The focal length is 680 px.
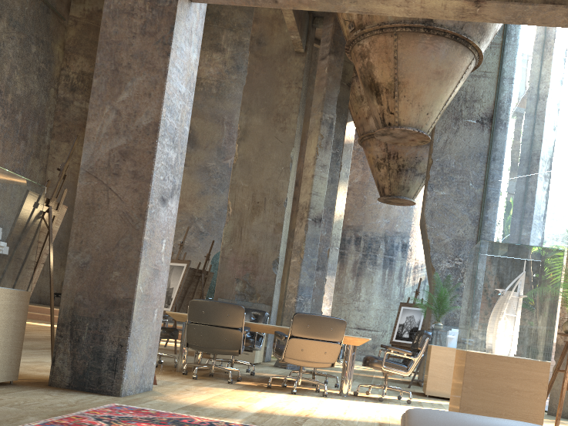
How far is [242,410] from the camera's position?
17.5 feet

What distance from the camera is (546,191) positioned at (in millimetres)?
26611

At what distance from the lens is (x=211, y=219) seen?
64.4 feet

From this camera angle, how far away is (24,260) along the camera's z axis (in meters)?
52.7

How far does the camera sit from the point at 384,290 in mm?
18348

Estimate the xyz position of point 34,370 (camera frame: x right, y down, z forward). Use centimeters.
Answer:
(-230, 145, 613)

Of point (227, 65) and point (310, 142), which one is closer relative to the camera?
point (310, 142)

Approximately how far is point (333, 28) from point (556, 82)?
19570 mm

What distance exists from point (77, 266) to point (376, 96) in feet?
18.9

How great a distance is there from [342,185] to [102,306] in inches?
449

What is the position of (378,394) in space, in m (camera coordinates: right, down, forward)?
(1.20, 2.31, 8.41)

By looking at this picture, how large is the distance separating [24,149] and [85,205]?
49.4 feet

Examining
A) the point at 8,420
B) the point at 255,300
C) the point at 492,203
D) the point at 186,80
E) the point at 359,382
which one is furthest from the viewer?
the point at 492,203

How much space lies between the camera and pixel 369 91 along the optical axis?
1002 centimetres

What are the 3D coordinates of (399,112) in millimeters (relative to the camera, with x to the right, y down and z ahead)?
(1617, -1382, 9715)

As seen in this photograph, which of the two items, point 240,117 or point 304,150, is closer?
point 240,117

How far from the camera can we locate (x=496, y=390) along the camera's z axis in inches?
187

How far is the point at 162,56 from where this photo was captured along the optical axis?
5.60 meters

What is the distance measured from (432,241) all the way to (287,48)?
178 inches

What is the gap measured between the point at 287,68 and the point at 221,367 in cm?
696

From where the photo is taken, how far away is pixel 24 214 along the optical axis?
2127 inches

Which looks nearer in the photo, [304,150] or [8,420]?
[8,420]

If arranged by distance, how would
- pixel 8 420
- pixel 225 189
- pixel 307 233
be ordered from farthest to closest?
1. pixel 225 189
2. pixel 307 233
3. pixel 8 420
